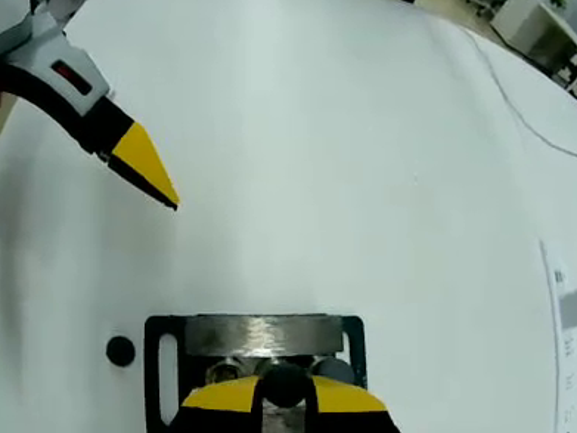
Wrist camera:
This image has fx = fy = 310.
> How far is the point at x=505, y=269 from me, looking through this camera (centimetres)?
24.8 cm
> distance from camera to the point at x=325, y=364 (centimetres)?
12.5 cm
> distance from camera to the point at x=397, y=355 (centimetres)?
19.4 cm
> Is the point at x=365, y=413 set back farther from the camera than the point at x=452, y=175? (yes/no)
no
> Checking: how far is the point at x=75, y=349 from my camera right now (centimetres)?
15.0 cm
